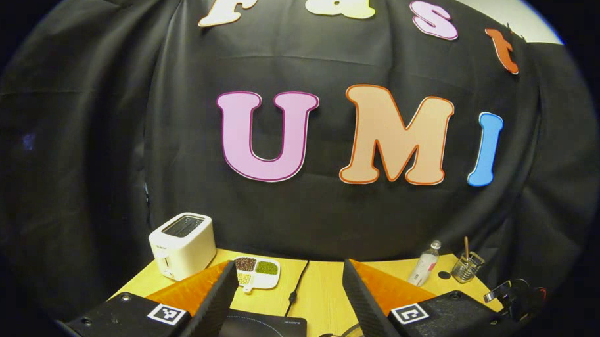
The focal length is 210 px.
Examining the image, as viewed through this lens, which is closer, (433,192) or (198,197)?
(433,192)

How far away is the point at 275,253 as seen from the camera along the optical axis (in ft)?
2.220

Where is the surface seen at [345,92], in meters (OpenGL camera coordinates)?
(0.128, 0.239, -0.540)

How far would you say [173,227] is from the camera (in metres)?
0.506

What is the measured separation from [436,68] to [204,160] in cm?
82.4

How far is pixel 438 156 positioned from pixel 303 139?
41.3cm

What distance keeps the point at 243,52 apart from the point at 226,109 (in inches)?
8.74

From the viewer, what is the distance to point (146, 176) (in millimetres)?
637

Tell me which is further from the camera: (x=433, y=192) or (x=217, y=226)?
(x=217, y=226)

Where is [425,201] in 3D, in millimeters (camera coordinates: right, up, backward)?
(400, -117, -576)

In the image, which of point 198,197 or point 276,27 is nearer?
point 276,27

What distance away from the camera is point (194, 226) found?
21.10 inches

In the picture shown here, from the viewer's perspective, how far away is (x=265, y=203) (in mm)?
633

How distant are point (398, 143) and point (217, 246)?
73.2 cm

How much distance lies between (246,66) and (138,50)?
0.473m

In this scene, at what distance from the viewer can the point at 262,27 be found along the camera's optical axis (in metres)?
0.542

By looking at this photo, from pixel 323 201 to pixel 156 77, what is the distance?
785mm

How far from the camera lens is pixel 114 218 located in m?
0.524

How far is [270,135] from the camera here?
0.588 m

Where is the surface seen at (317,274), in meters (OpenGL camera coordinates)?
(0.059, -0.373, -0.573)

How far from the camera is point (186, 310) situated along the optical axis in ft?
0.223
